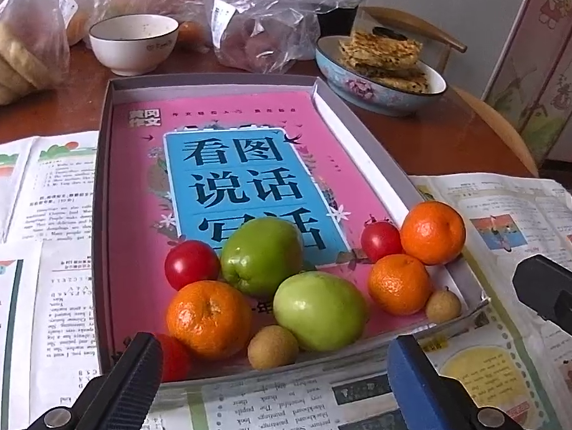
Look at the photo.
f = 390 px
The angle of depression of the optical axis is 42°.
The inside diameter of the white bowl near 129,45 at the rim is 109 mm.
